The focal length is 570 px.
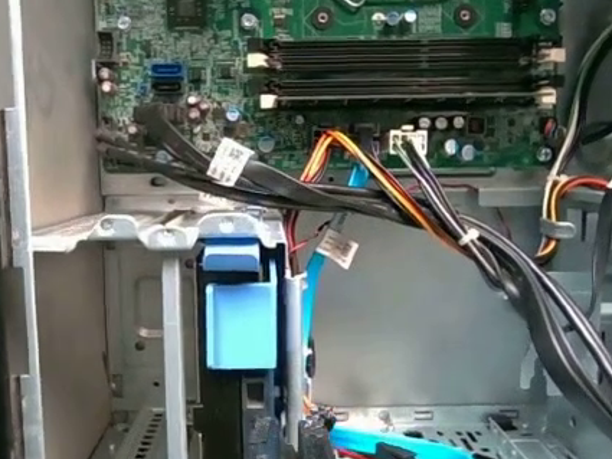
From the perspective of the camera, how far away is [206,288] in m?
0.17

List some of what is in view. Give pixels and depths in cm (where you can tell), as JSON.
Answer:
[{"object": "blue handle", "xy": [238, 307], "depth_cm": 17.1}, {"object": "bundled cables", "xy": [442, 220]}]

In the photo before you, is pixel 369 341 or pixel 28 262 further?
pixel 369 341

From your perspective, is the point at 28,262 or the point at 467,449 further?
the point at 467,449

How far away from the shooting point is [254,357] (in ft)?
0.57

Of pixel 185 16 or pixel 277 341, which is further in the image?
pixel 185 16

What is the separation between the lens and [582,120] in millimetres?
311

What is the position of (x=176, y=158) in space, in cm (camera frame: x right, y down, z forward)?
(-5.7, -3.1, 24.8)

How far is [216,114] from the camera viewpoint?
299 mm

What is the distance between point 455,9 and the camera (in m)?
0.30

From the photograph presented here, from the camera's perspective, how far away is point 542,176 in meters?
0.33

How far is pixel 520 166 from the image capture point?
31.8 cm

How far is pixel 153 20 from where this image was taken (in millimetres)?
292

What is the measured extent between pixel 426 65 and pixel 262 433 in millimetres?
213

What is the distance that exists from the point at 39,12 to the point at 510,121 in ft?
0.78

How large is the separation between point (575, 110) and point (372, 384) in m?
0.19

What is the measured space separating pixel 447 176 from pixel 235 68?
5.16 inches

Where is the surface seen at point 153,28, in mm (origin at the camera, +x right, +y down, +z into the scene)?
(-80, -106, 292)
